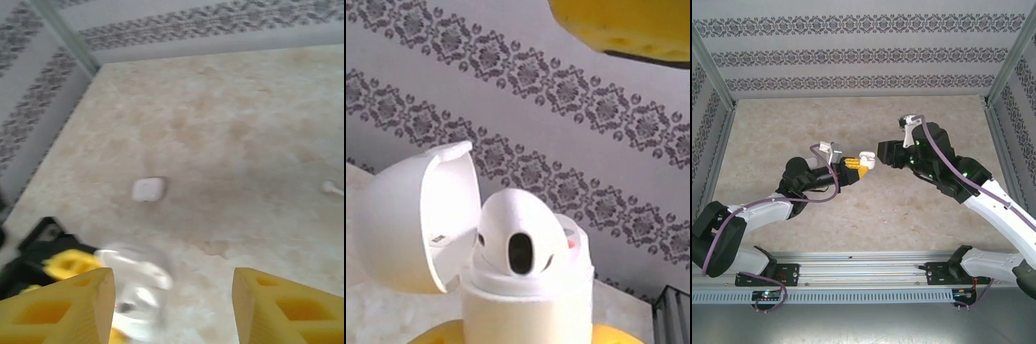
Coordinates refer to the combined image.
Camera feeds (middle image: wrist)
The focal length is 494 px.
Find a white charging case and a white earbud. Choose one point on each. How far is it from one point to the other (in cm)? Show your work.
White charging case: pixel (522, 338), depth: about 7.0 cm
White earbud: pixel (521, 236), depth: about 7.0 cm
Gap in the image plane: about 1.4 cm
Depth gap = 7.0 - 7.0 = 0.0 cm
Straight-line distance = sqrt(gap in the image plane^2 + depth gap^2) = sqrt(1.4^2 + 0.0^2) = 1.4 cm
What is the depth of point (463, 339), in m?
0.08
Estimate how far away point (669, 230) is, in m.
0.70
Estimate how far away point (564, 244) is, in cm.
7.7
